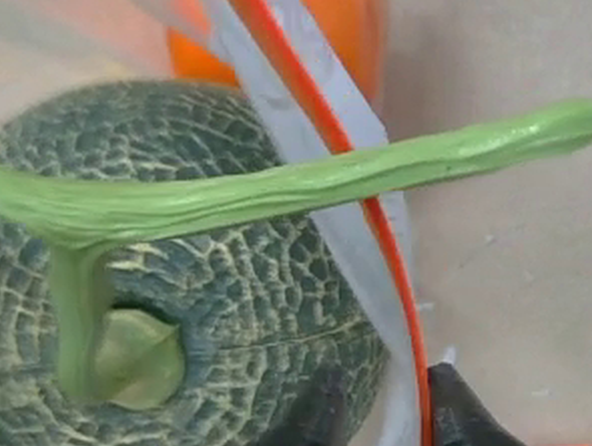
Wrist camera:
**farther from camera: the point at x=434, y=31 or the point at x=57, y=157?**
point at x=434, y=31

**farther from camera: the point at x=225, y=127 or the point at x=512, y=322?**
point at x=512, y=322

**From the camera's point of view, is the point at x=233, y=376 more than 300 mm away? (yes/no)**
No

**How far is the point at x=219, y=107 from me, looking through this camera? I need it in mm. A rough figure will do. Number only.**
195

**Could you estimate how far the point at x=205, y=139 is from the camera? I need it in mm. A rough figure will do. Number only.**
188

